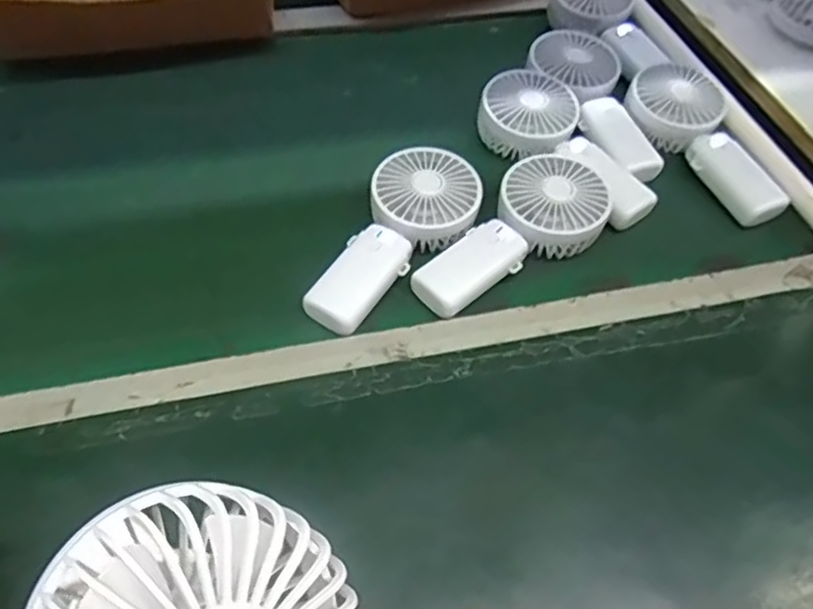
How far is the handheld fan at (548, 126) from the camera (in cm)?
59.9
